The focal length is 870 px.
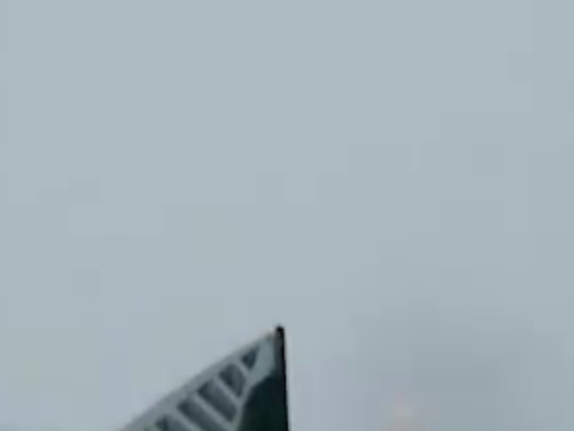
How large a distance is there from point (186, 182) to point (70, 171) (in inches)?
2.08

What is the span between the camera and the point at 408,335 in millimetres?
437

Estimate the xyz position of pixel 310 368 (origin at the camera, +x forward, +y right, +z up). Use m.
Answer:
(0.449, 0.012, -0.078)

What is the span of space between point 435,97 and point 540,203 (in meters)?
0.072

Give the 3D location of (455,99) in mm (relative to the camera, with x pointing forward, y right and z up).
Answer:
(381, 74, 51)

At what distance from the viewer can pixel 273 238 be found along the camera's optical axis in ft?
1.379

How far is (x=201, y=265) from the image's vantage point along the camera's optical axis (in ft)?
1.413

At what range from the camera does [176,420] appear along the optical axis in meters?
0.101

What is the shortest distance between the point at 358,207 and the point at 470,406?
128 mm

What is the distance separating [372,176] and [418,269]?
5.4 cm

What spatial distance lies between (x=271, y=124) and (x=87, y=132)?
0.271 ft

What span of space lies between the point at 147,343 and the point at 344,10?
19.7 centimetres

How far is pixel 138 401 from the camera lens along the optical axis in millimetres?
464

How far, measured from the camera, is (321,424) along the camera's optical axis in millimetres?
460

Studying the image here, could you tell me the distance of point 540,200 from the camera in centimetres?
39.8

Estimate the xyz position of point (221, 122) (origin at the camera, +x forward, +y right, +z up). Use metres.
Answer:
(0.397, -0.029, 0.042)

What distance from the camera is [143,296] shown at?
1.447 feet

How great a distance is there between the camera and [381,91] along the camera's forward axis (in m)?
0.383
